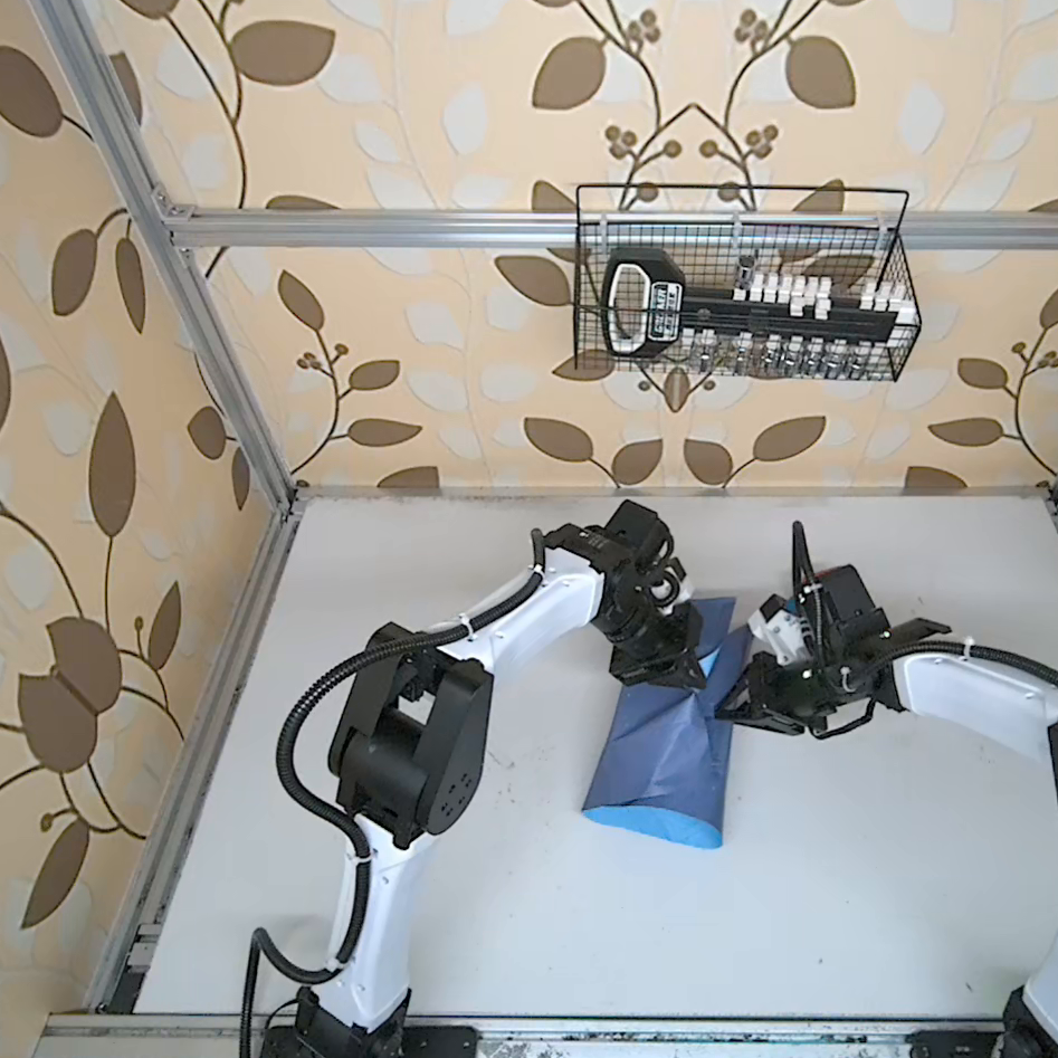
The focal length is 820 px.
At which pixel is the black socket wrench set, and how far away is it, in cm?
(769, 324), 84.7 cm
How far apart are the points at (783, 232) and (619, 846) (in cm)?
69.8
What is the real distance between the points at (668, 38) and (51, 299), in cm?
64.4
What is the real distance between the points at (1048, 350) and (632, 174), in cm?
58.9
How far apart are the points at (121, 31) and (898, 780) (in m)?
1.108
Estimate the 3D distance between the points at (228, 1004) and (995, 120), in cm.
116.5
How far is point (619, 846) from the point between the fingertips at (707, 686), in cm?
19.6
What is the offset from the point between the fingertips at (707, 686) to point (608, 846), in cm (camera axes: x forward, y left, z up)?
-3.3, 11.0, -16.7
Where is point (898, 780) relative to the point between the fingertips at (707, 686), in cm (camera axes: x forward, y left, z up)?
-0.4, -21.1, -10.4
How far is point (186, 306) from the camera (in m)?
0.990
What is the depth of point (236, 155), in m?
0.889
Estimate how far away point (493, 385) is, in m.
1.113
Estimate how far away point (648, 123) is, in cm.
86.1
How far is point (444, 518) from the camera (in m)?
1.250
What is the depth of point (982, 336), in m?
1.055
